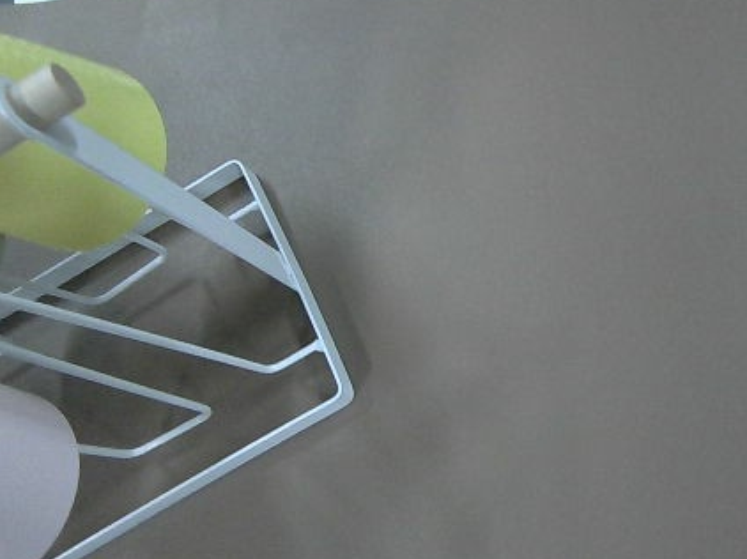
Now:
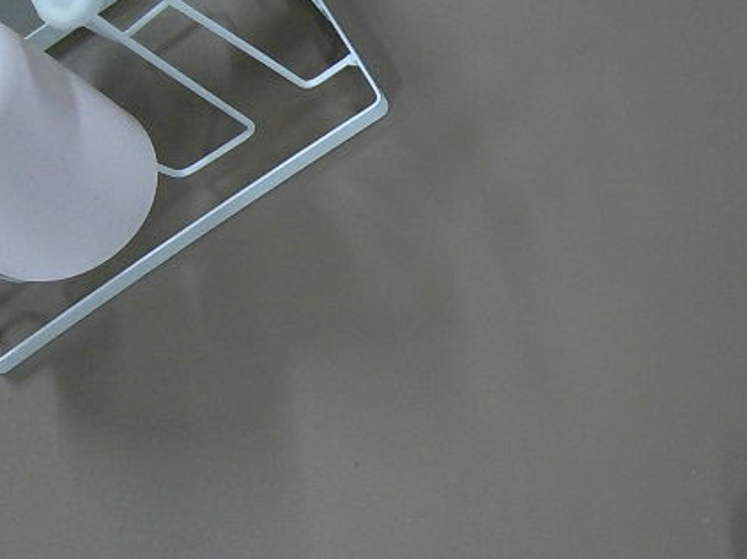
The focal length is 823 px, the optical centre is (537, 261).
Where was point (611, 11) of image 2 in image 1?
[596, 310]
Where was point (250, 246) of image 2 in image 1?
[193, 535]
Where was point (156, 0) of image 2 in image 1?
[143, 261]
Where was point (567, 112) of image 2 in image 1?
[540, 418]
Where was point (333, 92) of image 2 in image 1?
[300, 373]
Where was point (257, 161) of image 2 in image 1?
[214, 443]
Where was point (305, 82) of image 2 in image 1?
[266, 367]
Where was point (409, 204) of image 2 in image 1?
[362, 506]
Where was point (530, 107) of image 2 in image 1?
[501, 408]
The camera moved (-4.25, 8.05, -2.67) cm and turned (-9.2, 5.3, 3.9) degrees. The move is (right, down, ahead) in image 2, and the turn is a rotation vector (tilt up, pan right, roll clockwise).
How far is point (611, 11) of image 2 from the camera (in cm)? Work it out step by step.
Same point in image 1: (596, 310)
Lens distortion: small
With the camera's turn undone = (596, 310) rotated by (9.2, -5.3, -3.9) degrees = (518, 176)
Shift in y = 176 - 11 = 165 px
Pixels from centre = 176 - 261 = -85 px
Depth = (focal length * move down - pixels from centre * move ahead) / shift = (823 * 8.05 - (-85) * (-2.67)) / 165 = (6625.15 - 226.95) / 165 = 6398.2 / 165 = 38.8 cm
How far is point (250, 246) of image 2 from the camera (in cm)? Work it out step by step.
Same point in image 1: (193, 535)
Lens distortion: small
With the camera's turn undone = (193, 535) rotated by (9.2, -5.3, -3.9) degrees = (132, 428)
Shift in y = 428 - 246 = 182 px
Pixels from centre = 428 - 261 = 167 px
Depth = (focal length * move down - pixels from centre * move ahead) / shift = (823 * 8.05 - 167 * (-2.67)) / 182 = (6625.15 - (-445.89)) / 182 = 7071.04 / 182 = 38.9 cm
